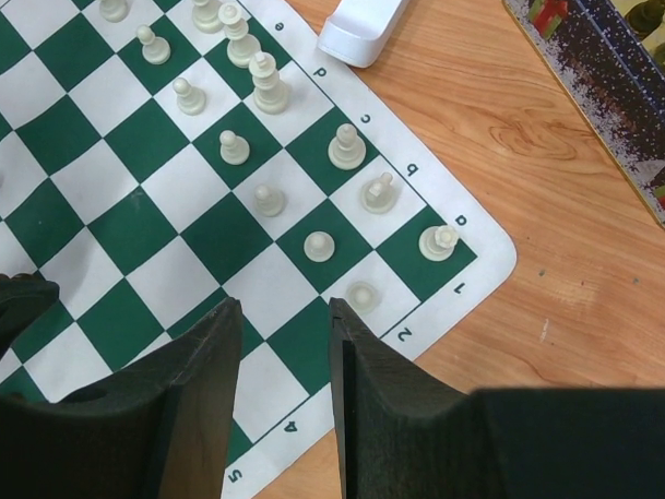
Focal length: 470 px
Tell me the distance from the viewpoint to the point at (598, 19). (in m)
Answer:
0.216 meters.
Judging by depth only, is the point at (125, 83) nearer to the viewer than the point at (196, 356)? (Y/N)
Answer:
N.
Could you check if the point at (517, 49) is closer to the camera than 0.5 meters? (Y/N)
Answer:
Y.
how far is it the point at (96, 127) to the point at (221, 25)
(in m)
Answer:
0.092 meters.
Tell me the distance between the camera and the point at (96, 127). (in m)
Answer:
0.261 meters.
